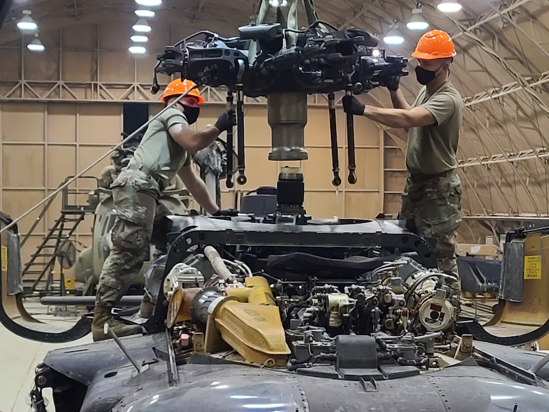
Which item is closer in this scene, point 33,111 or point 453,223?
point 453,223

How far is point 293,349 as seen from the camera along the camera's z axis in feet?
12.4

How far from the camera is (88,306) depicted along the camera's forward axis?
1072 centimetres

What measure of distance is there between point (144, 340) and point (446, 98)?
9.43 feet

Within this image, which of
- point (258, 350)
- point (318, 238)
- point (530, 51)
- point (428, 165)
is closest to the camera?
point (258, 350)

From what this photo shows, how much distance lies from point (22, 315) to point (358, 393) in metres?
3.32

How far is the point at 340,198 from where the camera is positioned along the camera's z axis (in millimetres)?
26875

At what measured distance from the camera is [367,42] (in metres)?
5.31

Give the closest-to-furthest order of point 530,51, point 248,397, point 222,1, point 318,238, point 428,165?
1. point 248,397
2. point 318,238
3. point 428,165
4. point 530,51
5. point 222,1

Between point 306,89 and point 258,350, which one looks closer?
point 258,350

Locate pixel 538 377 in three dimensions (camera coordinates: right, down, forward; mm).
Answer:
(1443, 934, 4103)

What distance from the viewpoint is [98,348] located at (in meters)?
4.68

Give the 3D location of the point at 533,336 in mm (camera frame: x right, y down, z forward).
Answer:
(1806, 911, 5253)

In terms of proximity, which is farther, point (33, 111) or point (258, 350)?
point (33, 111)

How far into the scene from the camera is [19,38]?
83.0 feet

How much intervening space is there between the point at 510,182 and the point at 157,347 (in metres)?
18.9

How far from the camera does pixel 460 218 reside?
604 centimetres

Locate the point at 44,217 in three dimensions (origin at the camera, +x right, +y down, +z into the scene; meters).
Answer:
(-7.58, 0.38, 25.21)

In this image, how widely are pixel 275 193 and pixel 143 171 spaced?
1.68 metres

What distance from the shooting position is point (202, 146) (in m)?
6.11

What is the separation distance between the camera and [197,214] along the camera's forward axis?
6477mm

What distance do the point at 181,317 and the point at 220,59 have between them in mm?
1930

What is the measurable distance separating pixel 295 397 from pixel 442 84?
3626mm
